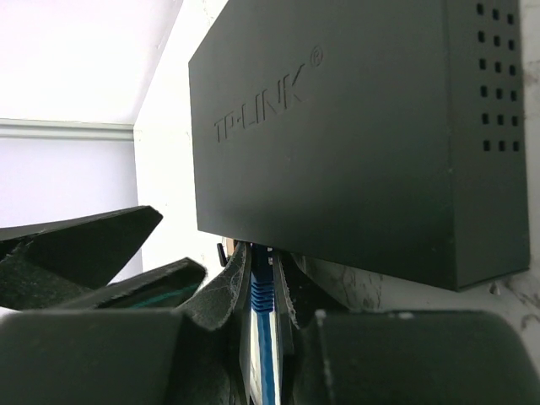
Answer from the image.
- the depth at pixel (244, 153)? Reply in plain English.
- Roughly 12.8 cm from the viewpoint.
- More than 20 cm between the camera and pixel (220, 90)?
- no
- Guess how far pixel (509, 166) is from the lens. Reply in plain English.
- About 6.3 cm.
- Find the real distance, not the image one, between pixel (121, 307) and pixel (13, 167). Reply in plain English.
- About 65.5 cm, straight-line.
